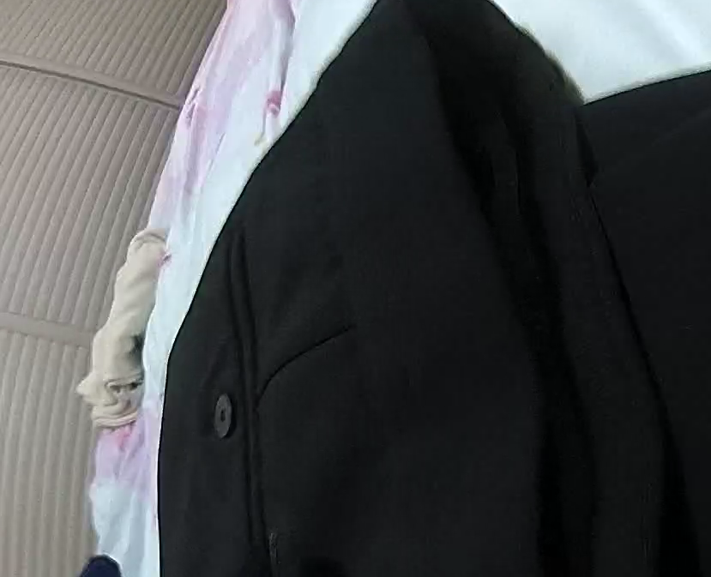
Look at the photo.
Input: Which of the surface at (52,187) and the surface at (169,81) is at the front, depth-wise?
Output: the surface at (52,187)
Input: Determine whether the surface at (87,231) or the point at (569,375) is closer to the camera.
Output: the point at (569,375)
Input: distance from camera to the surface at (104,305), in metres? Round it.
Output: 1.4 m
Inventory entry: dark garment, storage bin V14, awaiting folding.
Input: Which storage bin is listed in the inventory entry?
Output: V14
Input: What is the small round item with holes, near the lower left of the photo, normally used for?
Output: Fastening clothing
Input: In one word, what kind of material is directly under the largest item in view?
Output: Cloth
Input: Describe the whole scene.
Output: A black garment with a button and stitched seams fills most of the view, lying on white cloth with pink patches. A crumpled beige piece of cloth is to its left. Beige ribbed panels can be seen along the left side.
